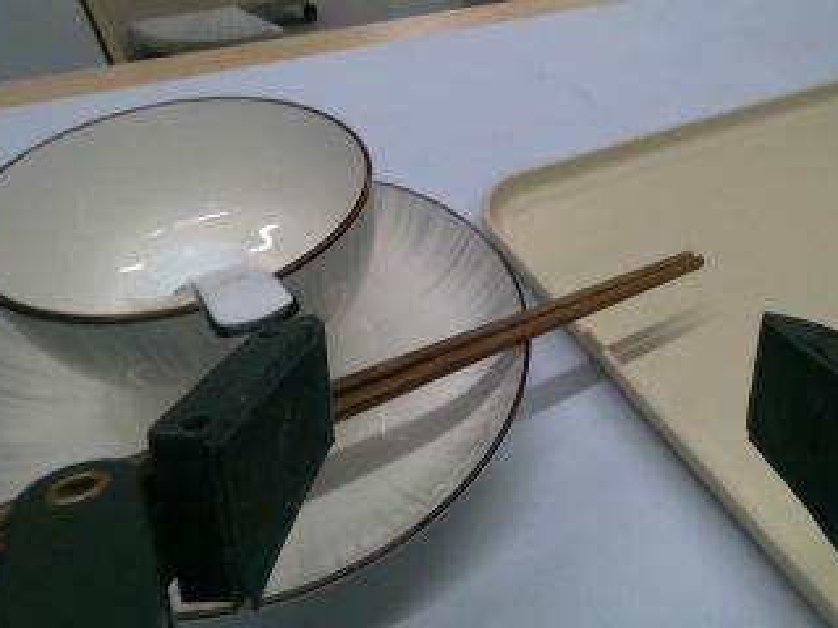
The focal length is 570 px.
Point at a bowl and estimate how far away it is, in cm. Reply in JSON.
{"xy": [187, 189], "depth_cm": 21.1}
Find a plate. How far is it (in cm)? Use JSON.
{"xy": [24, 419], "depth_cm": 18.2}
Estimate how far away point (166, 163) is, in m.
0.204
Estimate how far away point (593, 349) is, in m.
0.216
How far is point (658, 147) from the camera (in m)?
0.324
